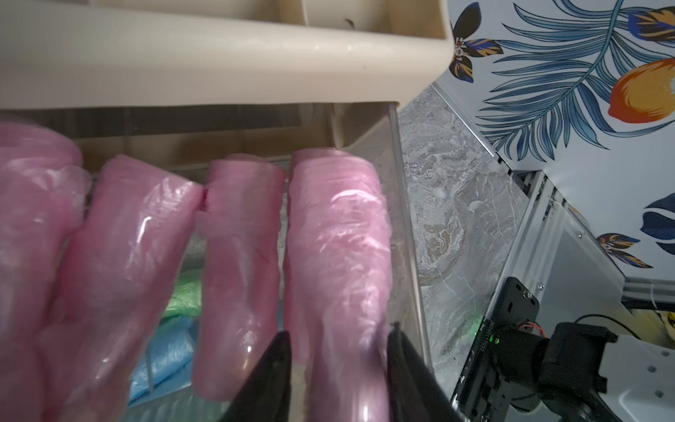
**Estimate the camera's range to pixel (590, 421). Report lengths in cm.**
28.5 cm.

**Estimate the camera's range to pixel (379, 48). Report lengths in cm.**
9.0 cm.

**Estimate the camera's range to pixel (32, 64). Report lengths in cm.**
6.5 cm.

